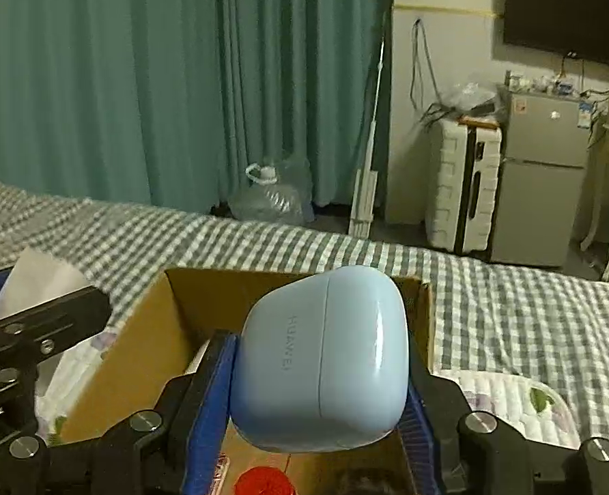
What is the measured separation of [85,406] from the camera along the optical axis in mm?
240

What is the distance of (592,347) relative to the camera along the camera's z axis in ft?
1.183

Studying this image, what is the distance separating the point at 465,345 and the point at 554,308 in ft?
0.449

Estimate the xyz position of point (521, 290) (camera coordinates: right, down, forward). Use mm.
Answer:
(265, 54, 465)

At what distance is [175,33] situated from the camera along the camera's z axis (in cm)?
166.8

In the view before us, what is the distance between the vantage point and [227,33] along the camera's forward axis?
205.1 cm

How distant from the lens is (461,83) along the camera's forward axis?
1.888 meters

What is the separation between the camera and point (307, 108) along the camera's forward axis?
87.20 inches

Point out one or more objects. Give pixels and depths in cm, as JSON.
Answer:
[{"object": "adapter", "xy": [37, 283], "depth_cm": 16.2}, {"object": "box", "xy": [123, 354], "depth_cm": 28.8}, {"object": "red round lid", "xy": [265, 489], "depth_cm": 22.0}, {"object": "floral quilt", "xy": [490, 388], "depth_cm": 34.4}, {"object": "light blue earbud case", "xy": [324, 360], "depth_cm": 9.1}]

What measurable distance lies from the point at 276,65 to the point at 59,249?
6.156 feet

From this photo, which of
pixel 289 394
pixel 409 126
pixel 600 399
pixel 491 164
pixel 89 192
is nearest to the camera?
pixel 289 394

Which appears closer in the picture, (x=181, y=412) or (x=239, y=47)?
(x=181, y=412)

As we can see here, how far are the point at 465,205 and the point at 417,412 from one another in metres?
1.807

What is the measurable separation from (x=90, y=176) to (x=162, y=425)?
1.504m

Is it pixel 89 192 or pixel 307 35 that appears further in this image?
pixel 307 35

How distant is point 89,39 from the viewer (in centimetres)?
116.4

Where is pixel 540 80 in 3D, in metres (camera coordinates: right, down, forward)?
(1.097, -0.767, 1.628)

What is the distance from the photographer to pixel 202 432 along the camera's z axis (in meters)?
0.076
